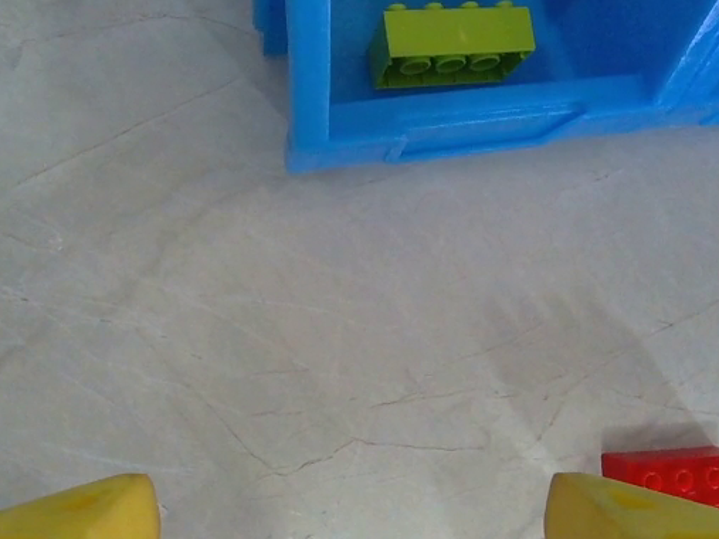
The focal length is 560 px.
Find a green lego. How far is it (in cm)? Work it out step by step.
Position in the image: (431, 44)
Edge pixels: (370, 47), (534, 39)
Size in the image = sqrt((534 - 370)^2 + (47 - 39)^2) = 164 px
Physical size: about 6.9 cm
Distance from the camera = focal length * physical size / size in the image = 560 * 6.9 / 164 = 23.6 cm
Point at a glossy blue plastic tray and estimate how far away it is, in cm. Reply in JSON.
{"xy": [655, 37], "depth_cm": 20.9}
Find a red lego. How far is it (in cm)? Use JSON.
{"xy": [709, 475], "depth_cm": 24.9}
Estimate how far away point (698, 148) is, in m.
0.283
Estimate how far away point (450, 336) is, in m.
0.252
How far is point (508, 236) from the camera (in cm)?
26.1
